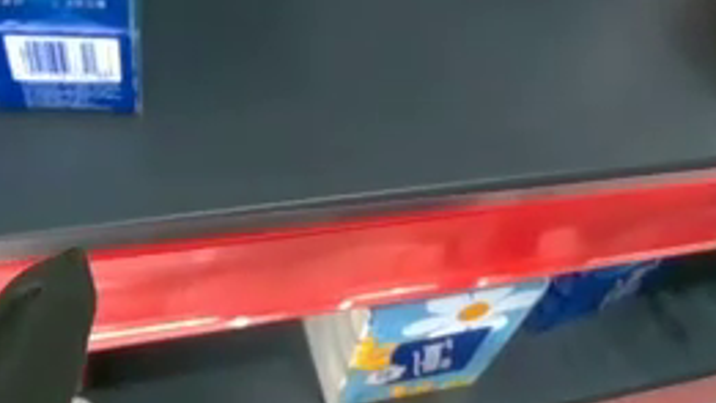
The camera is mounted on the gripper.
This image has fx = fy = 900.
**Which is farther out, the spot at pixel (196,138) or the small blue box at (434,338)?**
The small blue box at (434,338).

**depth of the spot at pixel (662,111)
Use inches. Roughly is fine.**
17 inches.

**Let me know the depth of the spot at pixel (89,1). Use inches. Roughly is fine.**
13 inches.

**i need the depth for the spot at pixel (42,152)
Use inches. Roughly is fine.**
14 inches.

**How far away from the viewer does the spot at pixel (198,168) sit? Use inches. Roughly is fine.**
14 inches.

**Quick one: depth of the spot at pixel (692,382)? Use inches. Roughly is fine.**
34 inches.

